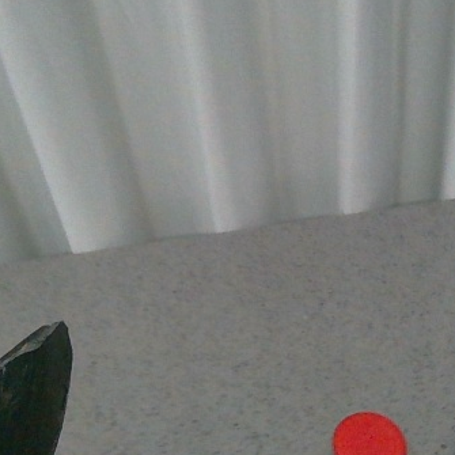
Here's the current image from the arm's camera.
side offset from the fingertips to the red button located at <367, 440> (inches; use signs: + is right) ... 2
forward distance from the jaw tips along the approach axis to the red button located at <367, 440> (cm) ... 11
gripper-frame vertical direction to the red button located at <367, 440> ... down
